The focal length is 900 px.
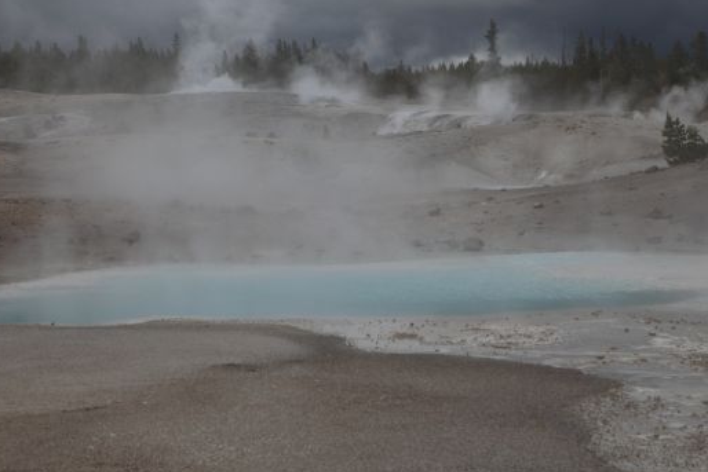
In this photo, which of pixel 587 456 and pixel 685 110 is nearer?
pixel 587 456

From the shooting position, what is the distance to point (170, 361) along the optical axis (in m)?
12.3

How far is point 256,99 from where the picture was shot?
69.4 meters

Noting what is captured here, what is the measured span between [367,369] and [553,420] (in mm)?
3044

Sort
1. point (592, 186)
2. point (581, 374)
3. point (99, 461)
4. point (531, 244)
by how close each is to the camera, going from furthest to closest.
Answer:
point (592, 186) > point (531, 244) > point (581, 374) > point (99, 461)

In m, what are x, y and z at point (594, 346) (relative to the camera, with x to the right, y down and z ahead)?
(3.51, 1.61, 13.21)

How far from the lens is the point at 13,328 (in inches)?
621

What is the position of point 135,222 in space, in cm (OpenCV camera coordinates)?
(-734, -46, 2999)

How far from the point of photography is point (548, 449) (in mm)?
8216

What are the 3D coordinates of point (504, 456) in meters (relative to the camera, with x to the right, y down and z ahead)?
(1.33, 1.95, 8.01)

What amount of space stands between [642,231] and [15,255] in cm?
1879

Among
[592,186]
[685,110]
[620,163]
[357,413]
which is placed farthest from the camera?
[685,110]

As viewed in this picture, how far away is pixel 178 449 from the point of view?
8.10 m

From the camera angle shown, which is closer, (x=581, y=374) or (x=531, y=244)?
(x=581, y=374)

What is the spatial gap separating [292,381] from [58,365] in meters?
3.44

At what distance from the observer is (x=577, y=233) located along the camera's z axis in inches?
1121

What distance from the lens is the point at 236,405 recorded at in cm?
973

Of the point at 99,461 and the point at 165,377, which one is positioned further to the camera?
the point at 165,377

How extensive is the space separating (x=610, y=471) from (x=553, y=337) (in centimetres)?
636

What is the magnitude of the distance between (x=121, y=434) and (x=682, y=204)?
79.1ft

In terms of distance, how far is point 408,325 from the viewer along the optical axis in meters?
15.5

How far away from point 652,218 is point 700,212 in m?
1.41

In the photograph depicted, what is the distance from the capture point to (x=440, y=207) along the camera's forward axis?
3246 cm
